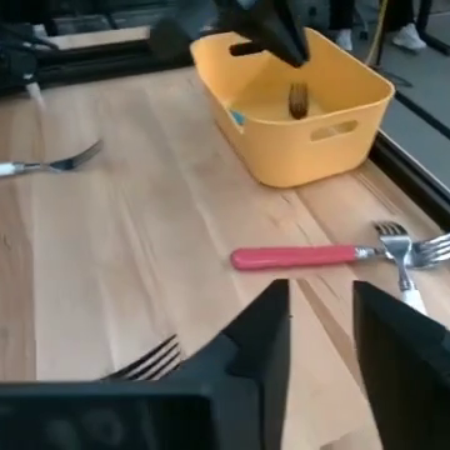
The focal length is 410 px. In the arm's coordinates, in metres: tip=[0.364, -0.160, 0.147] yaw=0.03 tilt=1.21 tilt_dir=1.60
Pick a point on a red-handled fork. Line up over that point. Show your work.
Red-handled fork: pixel (318, 255)
Spot straight below the gripper: below the picture
Error right in the picture ≈ 0.017 m
Error up in the picture ≈ 0.152 m
Picture right, in the arm's axes = (cos(yaw), sin(yaw)) = (cos(0.03), sin(0.03)) = (1.000, 0.030)
Picture up, in the arm's axes = (-sin(yaw), cos(yaw)) = (-0.030, 1.000)
Move = error right × picture right + error up × picture up = 0.017 × (1.000, 0.030) + 0.152 × (-0.030, 1.000) = (0.012, 0.153) m
Target = tip + move = (0.364, -0.160) + (0.012, 0.153) = (0.376, -0.007) m
Length of the move = √(0.012² + 0.153²) = 0.153 m
Lined up to begin with (within 0.02 m)? 0.153 ≥ 0.02, so no
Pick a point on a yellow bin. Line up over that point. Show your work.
Yellow bin: pixel (293, 105)
Spot straight below the gripper: below the picture
Error right in the picture ≈ -0.003 m
Error up in the picture ≈ 0.390 m
Picture right, in the arm's axes = (cos(yaw), sin(yaw)) = (cos(0.03), sin(0.03)) = (1.000, 0.030)
Picture up, in the arm's axes = (-sin(yaw), cos(yaw)) = (-0.030, 1.000)
Move = error right × picture right + error up × picture up = -0.003 × (1.000, 0.030) + 0.390 × (-0.030, 1.000) = (-0.015, 0.390) m
Target = tip + move = (0.364, -0.160) + (-0.015, 0.390) = (0.349, 0.230) m
Length of the move = √((-0.015)² + 0.390²) = 0.390 m
Lined up to begin with (within 0.02 m)? 0.390 ≥ 0.02, so no
